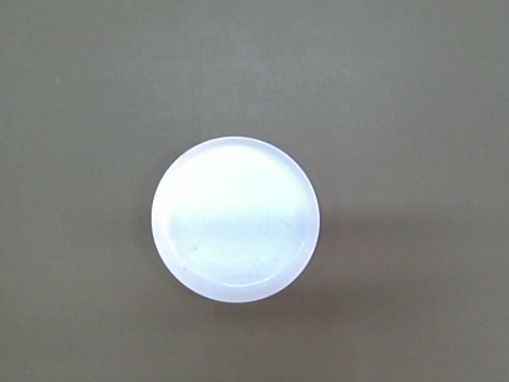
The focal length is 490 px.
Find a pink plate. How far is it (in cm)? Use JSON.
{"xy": [236, 218], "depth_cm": 55.1}
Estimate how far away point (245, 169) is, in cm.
54.0
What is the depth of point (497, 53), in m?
0.514
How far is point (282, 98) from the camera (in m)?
0.528
